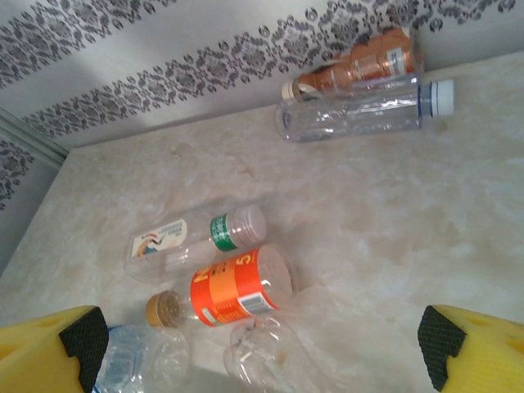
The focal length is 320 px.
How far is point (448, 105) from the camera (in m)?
0.293
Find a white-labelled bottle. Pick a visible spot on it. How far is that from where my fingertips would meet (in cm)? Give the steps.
Where the fingertips would meet: at (264, 321), depth ~ 9.3 cm
White-labelled bottle: at (186, 241), depth ~ 33.5 cm
Ahead = object depth - fingertip depth = 33.5 - 9.3 = 24.2 cm
Right of the fingertips ~ -7.9 cm
Down from the fingertips ~ 0.8 cm
Straight-line distance = sqrt(ahead**2 + right**2 + down**2) = sqrt(24.2**2 + (-7.9)**2 + 0.8**2) = 25.5 cm
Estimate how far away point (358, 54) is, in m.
0.343
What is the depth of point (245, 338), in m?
0.304
